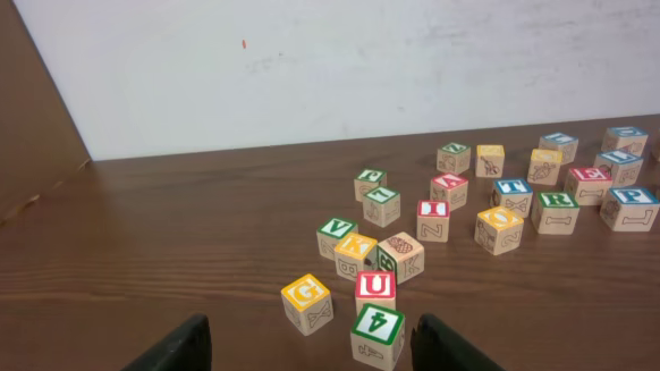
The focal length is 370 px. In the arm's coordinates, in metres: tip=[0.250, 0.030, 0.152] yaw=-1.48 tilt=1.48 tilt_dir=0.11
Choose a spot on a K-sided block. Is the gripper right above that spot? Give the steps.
K-sided block: pixel (629, 208)
Spot straight below the gripper: below the picture
Offset right in the picture: about 0.273 m
Offset up in the picture: about 0.215 m
Picture right, in the arm's axes = (cos(yaw), sin(yaw)) = (cos(-1.48), sin(-1.48)) = (0.091, -0.996)
Picture up, in the arm's axes = (-sin(yaw), cos(yaw)) = (0.996, 0.091)
Move = offset right * picture right + offset up * picture up = 0.273 * (0.091, -0.996) + 0.215 * (0.996, 0.091) = (0.239, -0.252) m
New position = tip + move = (0.250, 0.030) + (0.239, -0.252) = (0.489, -0.222) m
Length of the move = sqrt(0.239^2 + (-0.252)^2) = 0.347 m
Lined up (within 0.02 m)? 0.347 >= 0.02, so no
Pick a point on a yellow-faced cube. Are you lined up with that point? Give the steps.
Yellow-faced cube: pixel (499, 226)
Spot straight below the gripper: below the picture
Offset right in the picture: about 0.154 m
Offset up in the picture: about 0.207 m
Picture right, in the arm's axes = (cos(yaw), sin(yaw)) = (cos(-1.48), sin(-1.48)) = (0.091, -0.996)
Picture up, in the arm's axes = (-sin(yaw), cos(yaw)) = (0.996, 0.091)
Move = offset right * picture right + offset up * picture up = 0.154 * (0.091, -0.996) + 0.207 * (0.996, 0.091) = (0.220, -0.135) m
New position = tip + move = (0.250, 0.030) + (0.220, -0.135) = (0.470, -0.105) m
Length of the move = sqrt(0.220^2 + (-0.135)^2) = 0.258 m
Lined up (within 0.02 m)? 0.258 >= 0.02, so no
